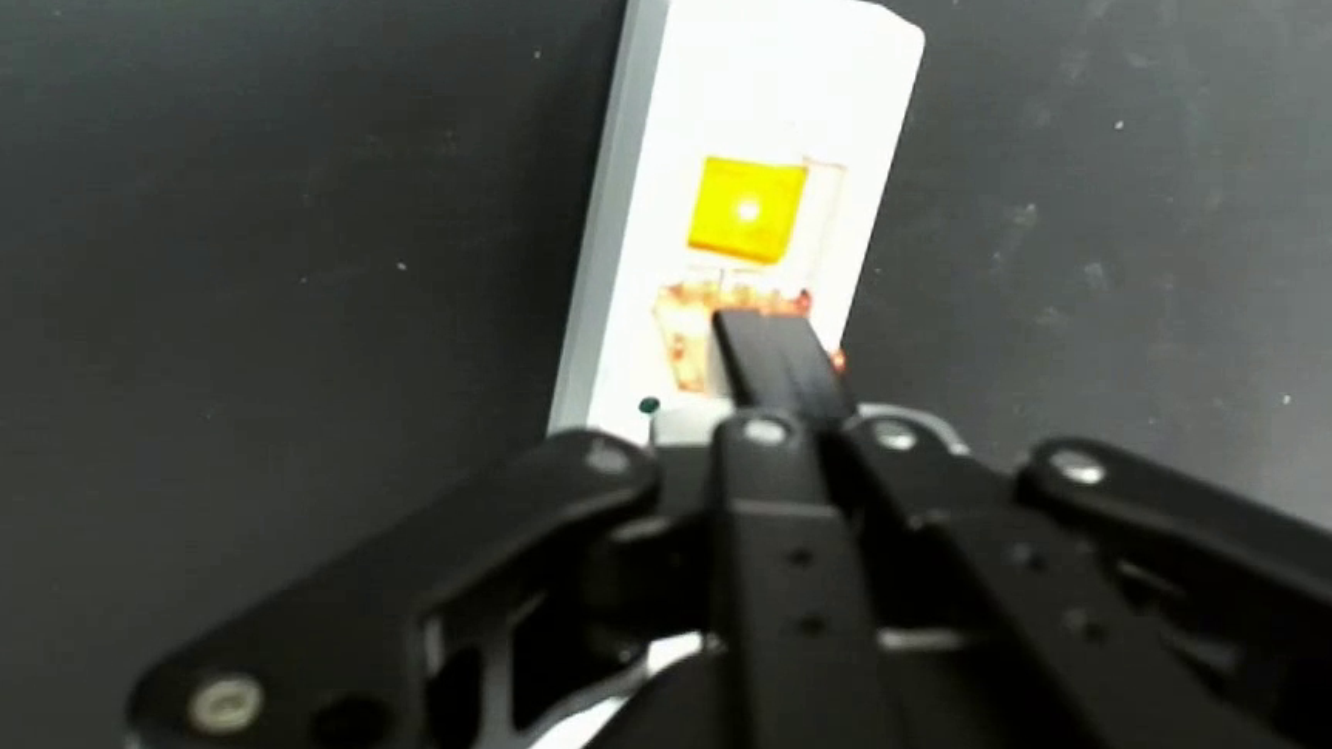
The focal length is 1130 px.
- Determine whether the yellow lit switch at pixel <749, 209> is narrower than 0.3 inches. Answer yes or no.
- No.
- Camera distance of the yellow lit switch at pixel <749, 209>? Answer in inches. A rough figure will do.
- Roughly 9 inches.
